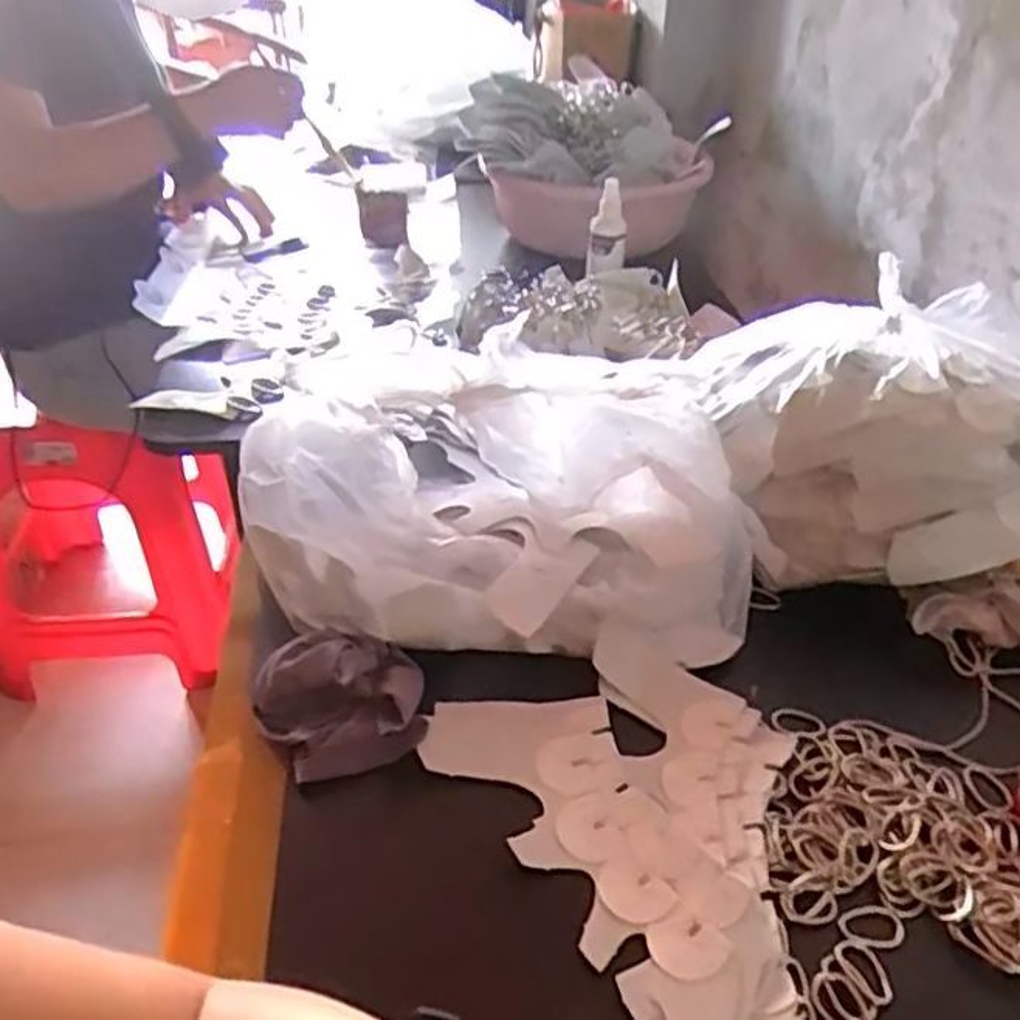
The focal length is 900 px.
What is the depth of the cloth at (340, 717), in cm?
50.2
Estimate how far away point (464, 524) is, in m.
0.52
